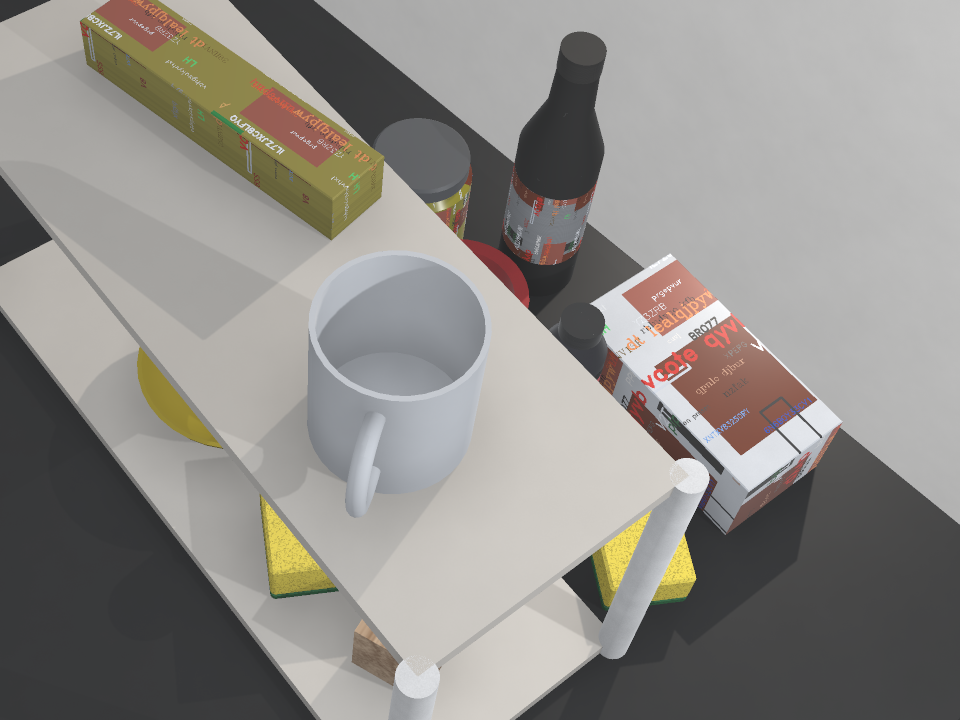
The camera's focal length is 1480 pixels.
For this image, determine the depth of the bottle at <557, 171>.
1) 24.8 centimetres
2) 100.6 centimetres
3) 49.9 centimetres
Answer:
2
So which is further, pixel <773, 328> or the box at <235, 112>?
1) the box at <235, 112>
2) pixel <773, 328>
Answer:
2
Looking at this photo, is pixel <230, 252> farther from the camera than pixel <433, 180>?
1) Yes
2) No
Answer:
2
Pixel <446, 692> and the mug at <394, 351>: which one is nearer to the camera?
1) the mug at <394, 351>
2) pixel <446, 692>
Answer:
1
What's the range from the camera to pixel <585, 358>?
1) 46.6 centimetres
2) 99.7 centimetres
Answer:
2
